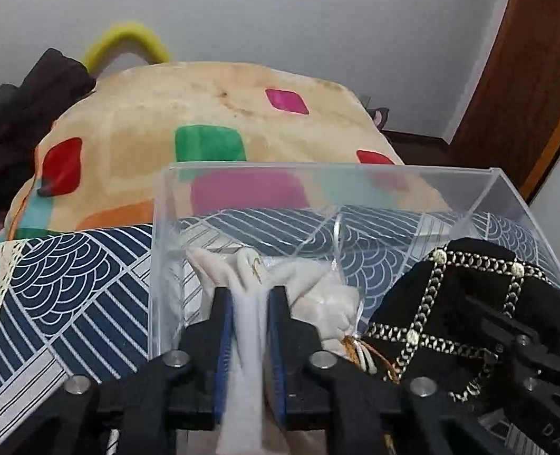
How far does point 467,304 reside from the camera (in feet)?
0.52

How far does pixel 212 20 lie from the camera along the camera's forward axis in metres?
1.17

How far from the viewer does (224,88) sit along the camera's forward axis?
62.1cm

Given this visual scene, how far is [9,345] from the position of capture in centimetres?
13.8

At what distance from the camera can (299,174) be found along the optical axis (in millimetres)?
182

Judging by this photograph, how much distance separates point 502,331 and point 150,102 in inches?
20.97

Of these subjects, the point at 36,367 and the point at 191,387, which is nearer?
the point at 191,387

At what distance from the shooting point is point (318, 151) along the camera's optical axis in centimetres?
55.6

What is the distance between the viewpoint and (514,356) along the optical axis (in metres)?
0.12

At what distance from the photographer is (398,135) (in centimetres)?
203.1

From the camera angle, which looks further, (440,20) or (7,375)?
(440,20)

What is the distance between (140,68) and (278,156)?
43.3cm

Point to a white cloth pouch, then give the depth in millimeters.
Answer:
(249, 381), 106 millimeters

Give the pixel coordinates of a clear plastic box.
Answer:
[170, 213]

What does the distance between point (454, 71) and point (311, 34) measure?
3.622 ft

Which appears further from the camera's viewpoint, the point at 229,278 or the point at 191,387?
the point at 229,278

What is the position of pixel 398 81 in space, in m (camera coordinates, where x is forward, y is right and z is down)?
(1.717, 0.730, -0.864)

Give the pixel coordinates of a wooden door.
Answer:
[544,34]

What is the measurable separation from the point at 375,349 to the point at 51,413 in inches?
6.37

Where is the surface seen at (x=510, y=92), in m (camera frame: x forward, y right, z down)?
(1.551, 1.495, -0.834)
